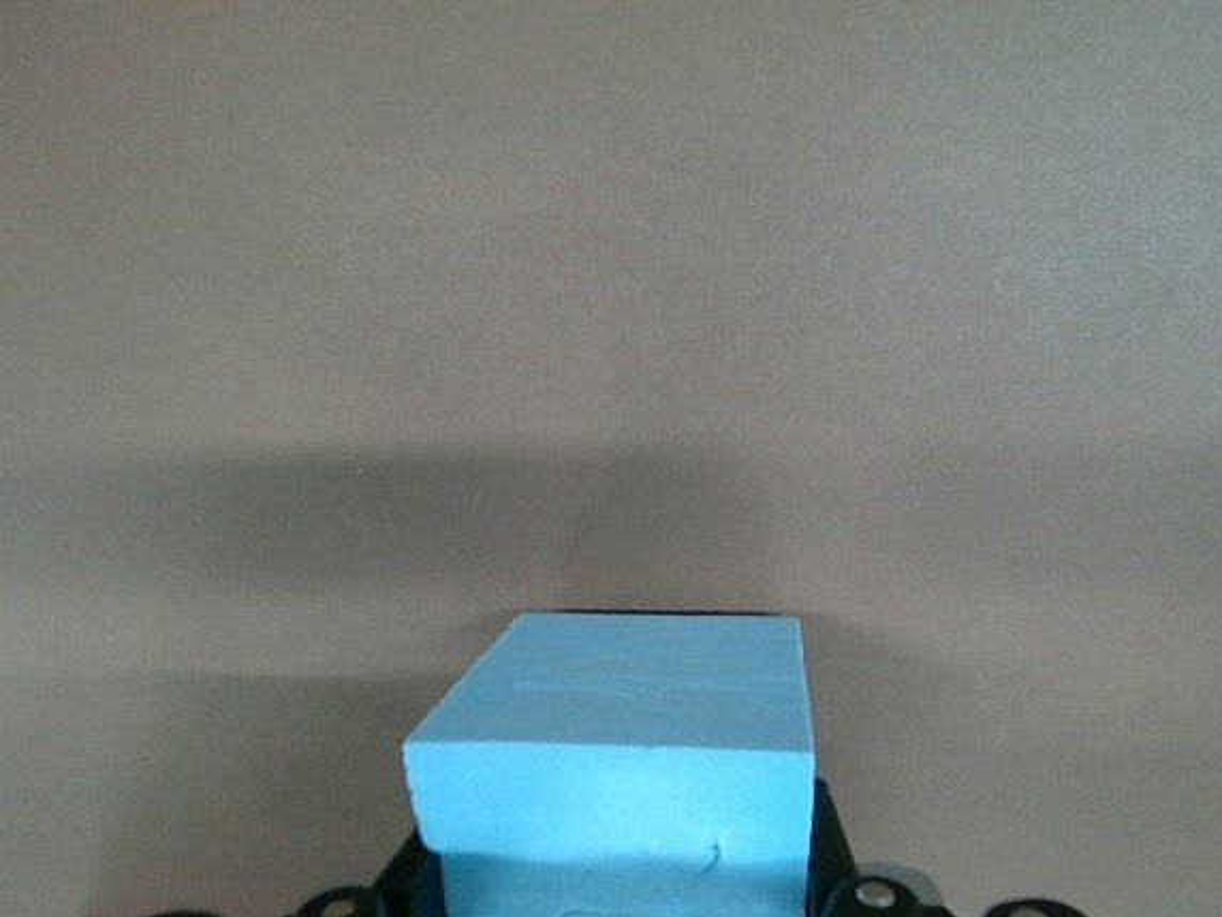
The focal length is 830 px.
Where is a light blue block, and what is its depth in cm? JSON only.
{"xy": [609, 779], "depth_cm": 12.1}
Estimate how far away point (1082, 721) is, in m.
0.182
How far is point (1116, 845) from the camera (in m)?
0.186
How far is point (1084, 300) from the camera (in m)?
0.167
